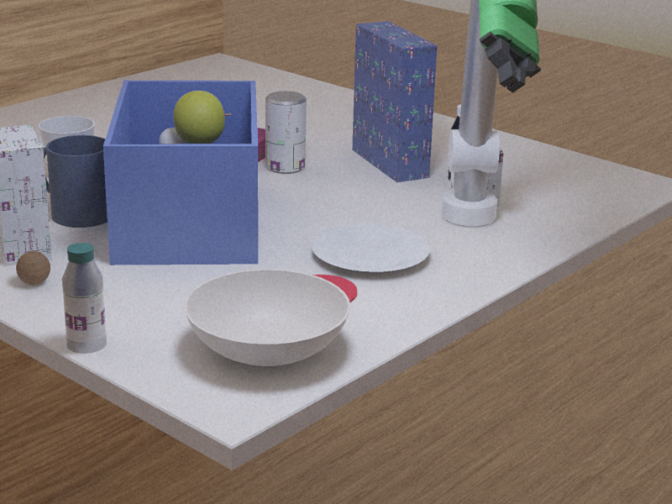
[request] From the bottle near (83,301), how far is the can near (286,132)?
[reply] 2.1 ft
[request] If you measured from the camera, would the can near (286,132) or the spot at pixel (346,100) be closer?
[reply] the can near (286,132)
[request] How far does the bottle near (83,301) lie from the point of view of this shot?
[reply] 4.6 ft
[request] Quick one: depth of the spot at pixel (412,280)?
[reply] 5.4 ft
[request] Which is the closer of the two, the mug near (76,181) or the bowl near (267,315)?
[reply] the bowl
